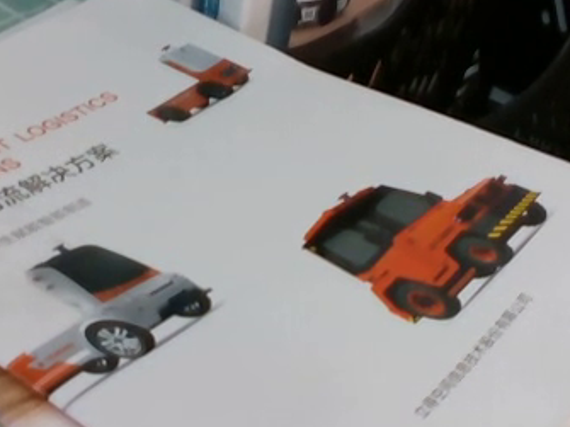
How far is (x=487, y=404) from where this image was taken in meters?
0.31

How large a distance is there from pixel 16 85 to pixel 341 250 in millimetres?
169

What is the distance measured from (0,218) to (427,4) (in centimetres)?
28.2

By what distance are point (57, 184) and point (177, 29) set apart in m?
0.13

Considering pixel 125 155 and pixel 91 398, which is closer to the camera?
pixel 91 398

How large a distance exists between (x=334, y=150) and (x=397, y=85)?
16.9cm

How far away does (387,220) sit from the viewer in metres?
0.39

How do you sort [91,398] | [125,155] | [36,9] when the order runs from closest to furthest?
[91,398] → [125,155] → [36,9]

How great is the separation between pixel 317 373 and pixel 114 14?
25.0 centimetres

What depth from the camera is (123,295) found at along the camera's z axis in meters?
0.34

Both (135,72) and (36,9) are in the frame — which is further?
(36,9)

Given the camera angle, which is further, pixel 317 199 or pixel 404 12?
pixel 404 12

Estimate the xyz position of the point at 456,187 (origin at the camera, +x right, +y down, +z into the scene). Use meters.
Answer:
(0.066, -0.010, 0.403)

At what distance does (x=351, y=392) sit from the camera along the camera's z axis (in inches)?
12.29

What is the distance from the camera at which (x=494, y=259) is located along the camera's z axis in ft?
1.21

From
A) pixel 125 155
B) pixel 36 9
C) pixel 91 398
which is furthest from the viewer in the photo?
pixel 36 9

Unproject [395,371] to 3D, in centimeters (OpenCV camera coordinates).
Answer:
(3.5, 5.0, 32.2)

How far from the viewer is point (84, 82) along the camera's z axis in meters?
0.45

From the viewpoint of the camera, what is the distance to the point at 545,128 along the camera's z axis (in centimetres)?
50.0

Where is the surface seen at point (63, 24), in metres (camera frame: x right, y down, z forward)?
(-0.103, -0.088, 0.486)

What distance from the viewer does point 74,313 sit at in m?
0.33

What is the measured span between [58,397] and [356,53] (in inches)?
11.66

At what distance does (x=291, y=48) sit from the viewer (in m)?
0.54
